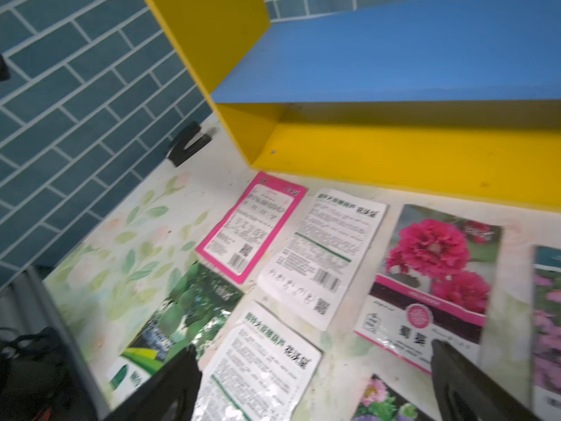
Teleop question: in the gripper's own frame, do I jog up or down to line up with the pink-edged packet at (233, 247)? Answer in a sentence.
It's down in the gripper's frame.

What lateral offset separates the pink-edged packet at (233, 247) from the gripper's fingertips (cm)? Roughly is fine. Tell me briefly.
Roughly 12 cm left.

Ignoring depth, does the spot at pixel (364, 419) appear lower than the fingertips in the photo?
Yes.

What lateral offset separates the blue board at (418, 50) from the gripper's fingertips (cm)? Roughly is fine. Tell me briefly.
Roughly 12 cm right.

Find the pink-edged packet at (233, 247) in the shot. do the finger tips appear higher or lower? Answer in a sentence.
In the shot, the finger tips appear lower than the pink-edged packet at (233, 247).

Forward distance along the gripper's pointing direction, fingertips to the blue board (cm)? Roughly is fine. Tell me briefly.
Looks like 25 cm.

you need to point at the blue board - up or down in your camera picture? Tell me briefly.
Up from the camera's view.

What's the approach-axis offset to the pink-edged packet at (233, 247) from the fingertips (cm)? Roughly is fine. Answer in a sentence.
It's 25 cm.

